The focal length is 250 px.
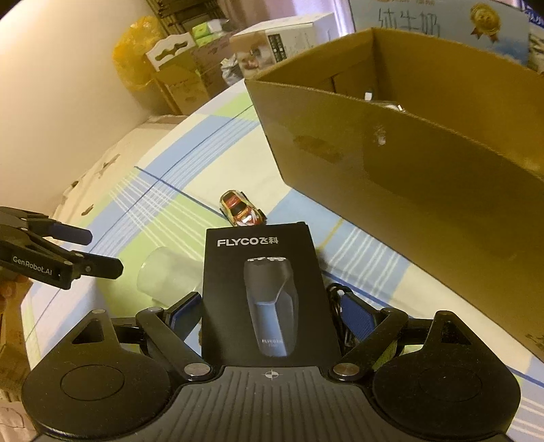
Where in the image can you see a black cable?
(335, 299)

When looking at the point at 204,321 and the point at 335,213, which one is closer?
the point at 204,321

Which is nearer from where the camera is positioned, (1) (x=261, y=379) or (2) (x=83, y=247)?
(1) (x=261, y=379)

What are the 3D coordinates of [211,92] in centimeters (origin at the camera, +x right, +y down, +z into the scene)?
(-27.0, -64.0, 99.7)

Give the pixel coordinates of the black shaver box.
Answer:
[269, 292]

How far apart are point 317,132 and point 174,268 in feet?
0.614

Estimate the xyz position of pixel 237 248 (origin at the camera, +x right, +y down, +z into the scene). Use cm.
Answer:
(-2.3, 0.9, 17.2)

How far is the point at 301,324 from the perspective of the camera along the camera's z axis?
0.135 m

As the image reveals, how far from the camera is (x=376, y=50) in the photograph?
0.243 metres

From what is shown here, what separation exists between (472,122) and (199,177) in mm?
370

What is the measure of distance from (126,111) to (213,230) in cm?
166.5

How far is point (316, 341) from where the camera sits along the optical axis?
12.4 cm

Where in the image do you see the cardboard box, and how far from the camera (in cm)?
(425,163), 10.9 cm

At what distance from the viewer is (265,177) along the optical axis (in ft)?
0.969

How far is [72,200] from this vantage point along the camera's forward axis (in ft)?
3.828

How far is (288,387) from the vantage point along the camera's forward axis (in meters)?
0.052

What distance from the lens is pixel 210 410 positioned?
0.141 ft

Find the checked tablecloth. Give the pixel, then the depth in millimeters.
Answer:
[163, 177], 369 millimeters

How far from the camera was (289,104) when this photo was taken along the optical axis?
6.44 inches

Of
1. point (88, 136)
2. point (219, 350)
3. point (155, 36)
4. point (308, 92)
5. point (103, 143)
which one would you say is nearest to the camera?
point (219, 350)

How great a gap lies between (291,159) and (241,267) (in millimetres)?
114
